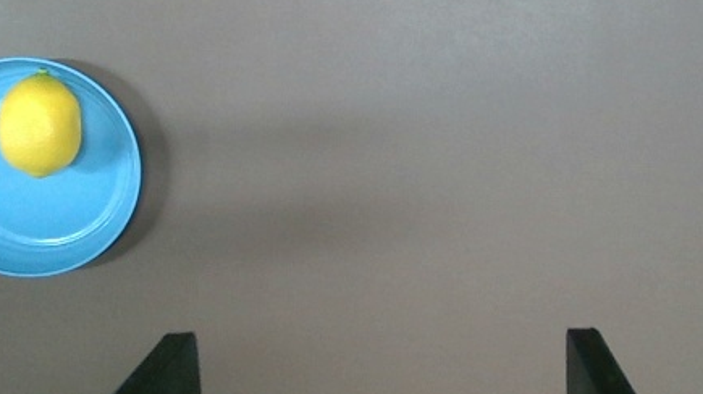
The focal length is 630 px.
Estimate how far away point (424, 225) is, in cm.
60.7
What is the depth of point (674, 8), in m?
0.60
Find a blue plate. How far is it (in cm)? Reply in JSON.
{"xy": [10, 222], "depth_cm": 57.4}
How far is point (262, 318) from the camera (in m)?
0.61
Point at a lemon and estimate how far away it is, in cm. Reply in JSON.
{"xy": [39, 115], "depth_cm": 51.5}
